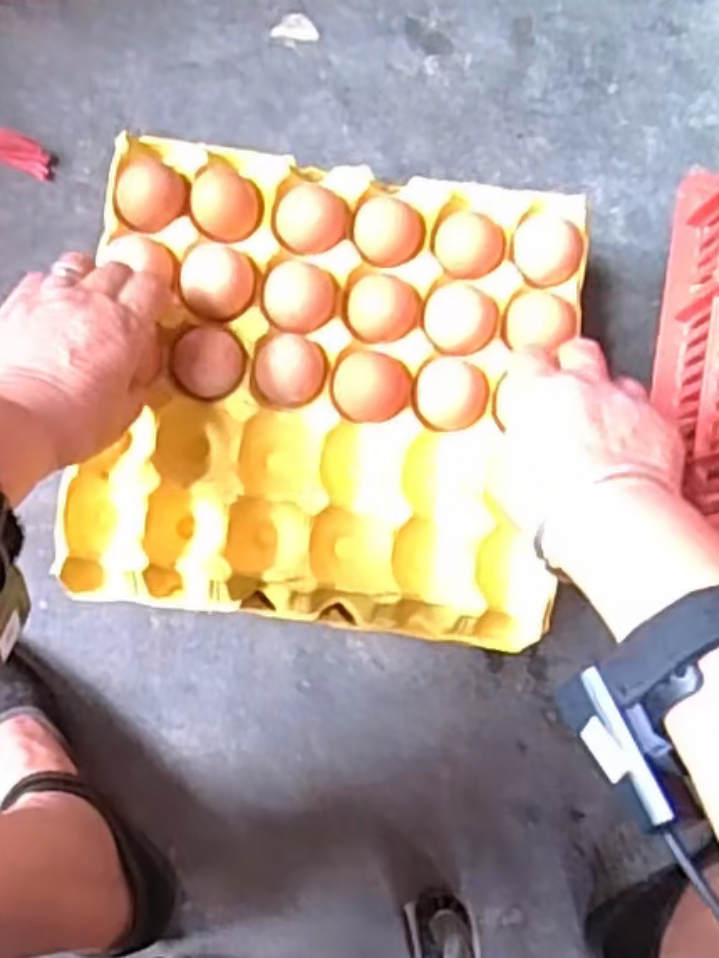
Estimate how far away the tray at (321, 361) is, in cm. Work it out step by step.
Opposite edges: (57, 515), (558, 586)
Real size ≈ 31.4 cm
Size in the image = sqrt((558 - 57)^2 + (586 - 515)^2) = 506 px
Focal length ≈ 960 px
Depth = focal length * real size / size in the image = 960 * 31.4 / 506 = 59.6 cm
